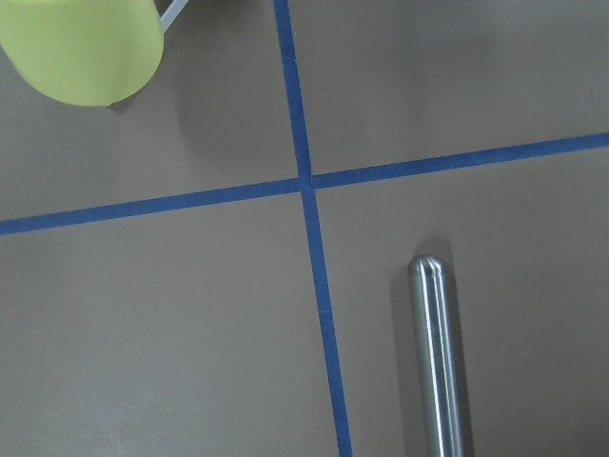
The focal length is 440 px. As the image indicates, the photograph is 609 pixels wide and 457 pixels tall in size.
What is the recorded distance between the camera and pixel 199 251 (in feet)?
1.033

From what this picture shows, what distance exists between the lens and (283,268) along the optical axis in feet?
1.038

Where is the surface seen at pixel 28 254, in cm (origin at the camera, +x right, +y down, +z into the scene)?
(-19.7, 1.7, 31.4)

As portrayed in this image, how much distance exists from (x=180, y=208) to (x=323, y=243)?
4.08 inches

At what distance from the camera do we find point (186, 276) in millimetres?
316

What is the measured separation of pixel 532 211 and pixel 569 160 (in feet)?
0.144

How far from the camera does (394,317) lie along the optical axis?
321mm

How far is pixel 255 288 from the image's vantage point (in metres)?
0.318

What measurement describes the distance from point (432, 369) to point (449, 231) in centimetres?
9.9

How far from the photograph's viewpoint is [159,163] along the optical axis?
309 mm

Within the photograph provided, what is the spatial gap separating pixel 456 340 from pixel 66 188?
0.980 ft

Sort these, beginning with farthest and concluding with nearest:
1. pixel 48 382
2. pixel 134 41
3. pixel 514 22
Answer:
pixel 48 382, pixel 514 22, pixel 134 41

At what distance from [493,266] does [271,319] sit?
0.164 m

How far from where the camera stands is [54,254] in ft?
1.031

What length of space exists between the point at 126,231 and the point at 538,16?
1.056ft

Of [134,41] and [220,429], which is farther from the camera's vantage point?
[220,429]

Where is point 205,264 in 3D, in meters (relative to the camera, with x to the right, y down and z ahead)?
(-0.071, 0.024, 0.316)

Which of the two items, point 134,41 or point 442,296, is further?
point 442,296

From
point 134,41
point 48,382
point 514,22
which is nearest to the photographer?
point 134,41

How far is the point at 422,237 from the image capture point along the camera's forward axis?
31.5cm

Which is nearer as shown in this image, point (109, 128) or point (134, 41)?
point (134, 41)

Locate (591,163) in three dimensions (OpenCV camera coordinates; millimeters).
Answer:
(202, -48, 311)

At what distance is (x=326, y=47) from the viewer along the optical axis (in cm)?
30.2
